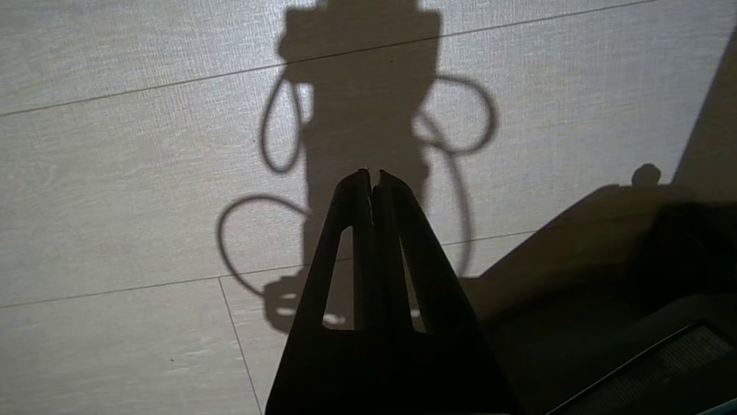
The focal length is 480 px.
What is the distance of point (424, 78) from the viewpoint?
0.42 metres

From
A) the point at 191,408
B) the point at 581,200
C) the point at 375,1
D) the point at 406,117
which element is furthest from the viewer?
the point at 191,408

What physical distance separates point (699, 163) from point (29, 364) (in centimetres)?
73.8

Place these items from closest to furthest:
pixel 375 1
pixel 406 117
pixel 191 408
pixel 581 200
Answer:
1. pixel 375 1
2. pixel 406 117
3. pixel 581 200
4. pixel 191 408

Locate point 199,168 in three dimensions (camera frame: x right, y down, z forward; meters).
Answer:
(-0.159, -0.037, 0.442)

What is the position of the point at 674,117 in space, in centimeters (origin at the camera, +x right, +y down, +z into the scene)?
(27.3, -8.1, 45.4)

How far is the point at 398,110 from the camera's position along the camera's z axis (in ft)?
1.42

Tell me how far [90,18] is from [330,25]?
20.1 cm

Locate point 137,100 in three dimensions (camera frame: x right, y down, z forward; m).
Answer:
(-0.207, -0.095, 0.413)

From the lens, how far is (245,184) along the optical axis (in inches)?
17.77

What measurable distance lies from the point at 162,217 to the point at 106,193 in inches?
2.30

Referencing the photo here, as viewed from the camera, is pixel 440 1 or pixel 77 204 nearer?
pixel 440 1

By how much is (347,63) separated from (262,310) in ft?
0.89

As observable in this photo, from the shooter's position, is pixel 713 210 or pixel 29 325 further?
pixel 29 325

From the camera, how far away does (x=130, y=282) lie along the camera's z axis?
0.49 meters

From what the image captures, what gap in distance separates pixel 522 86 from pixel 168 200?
0.34 metres

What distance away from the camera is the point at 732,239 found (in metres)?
0.40

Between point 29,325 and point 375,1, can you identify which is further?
point 29,325

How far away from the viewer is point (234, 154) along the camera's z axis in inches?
17.27

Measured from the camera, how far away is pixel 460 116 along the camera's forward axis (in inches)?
17.31

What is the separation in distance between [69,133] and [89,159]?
28mm

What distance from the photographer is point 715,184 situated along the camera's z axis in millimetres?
484

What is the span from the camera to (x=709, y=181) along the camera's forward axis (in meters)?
0.48
